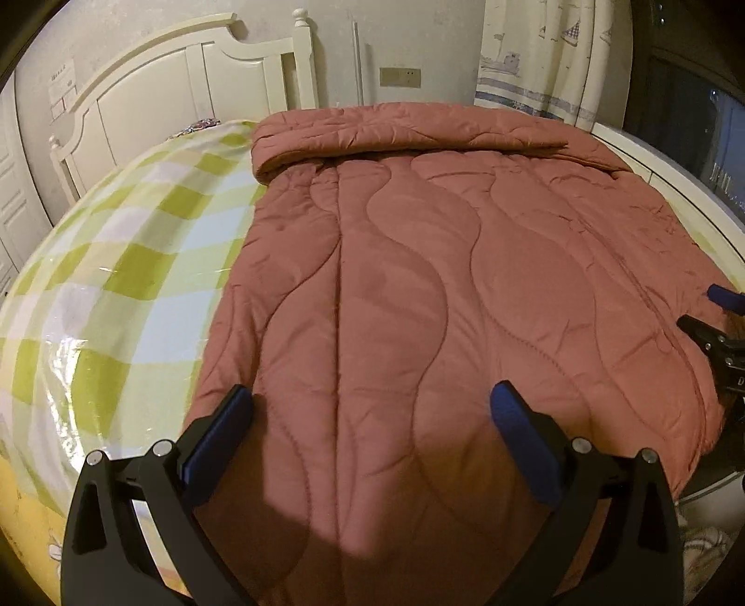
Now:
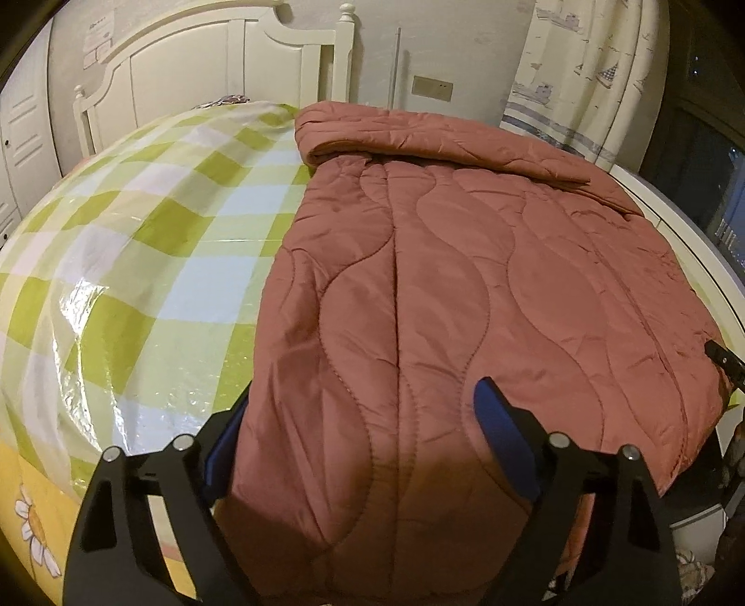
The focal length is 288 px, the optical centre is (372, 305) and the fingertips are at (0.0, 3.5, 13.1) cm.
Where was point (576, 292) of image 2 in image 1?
[556, 273]
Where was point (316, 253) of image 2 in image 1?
[255, 285]
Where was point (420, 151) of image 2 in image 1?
[372, 145]
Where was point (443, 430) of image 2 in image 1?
[386, 460]
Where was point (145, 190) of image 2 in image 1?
[112, 239]
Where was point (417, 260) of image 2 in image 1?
[363, 268]
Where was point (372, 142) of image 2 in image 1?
[319, 147]
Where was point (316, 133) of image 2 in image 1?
[264, 149]
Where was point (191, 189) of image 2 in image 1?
[154, 230]
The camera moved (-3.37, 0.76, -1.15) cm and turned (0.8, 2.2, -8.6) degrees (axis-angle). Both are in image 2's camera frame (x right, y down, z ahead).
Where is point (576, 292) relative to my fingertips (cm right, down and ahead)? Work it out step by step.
Same point in image 1: (556, 273)
Lens distortion: too large to triangulate
Estimated depth ≈ 15.9 cm
Right of the camera ≈ 13.8 cm
Down from the camera ≈ -0.9 cm
Offset = (right, down, depth) − fingertips = (13.8, -0.9, 15.9) − (0.0, 3.5, 13.1) = (13.8, -4.4, 2.8) cm
Between the fingers? no
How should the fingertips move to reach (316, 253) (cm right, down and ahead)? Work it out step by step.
Same point in image 1: (255, 285)
Lens distortion: small
With the camera's turn undone = (255, 285) rotated by (-0.8, -2.2, 8.6) degrees = (246, 270)
Disparity in x = 246 − 316 = -70 px
Pixels from centre = 246 − 372 = -126 px
Depth = (focal length × move right − pixels from centre × move ahead) ÷ disparity = (288 × (-3.37) − (-126) × (-1.15)) ÷ (-70) = (-970.56 − 144.9) ÷ (-70) = -1115.46 ÷ (-70) = 15.9 cm
Right of the camera = (x − centre x) × depth ÷ focal length = (316 − 372) × 15.9 ÷ 288 = -3.1 cm
Down from the camera = (y − centre y) × depth ÷ focal length = (253 − 305) × 15.9 ÷ 288 = -2.9 cm
Offset = (right, down, depth) − fingertips = (-3.1, -2.9, 15.9) − (0.0, 3.5, 13.1) = (-3.1, -6.4, 2.8) cm
Between the fingers? no
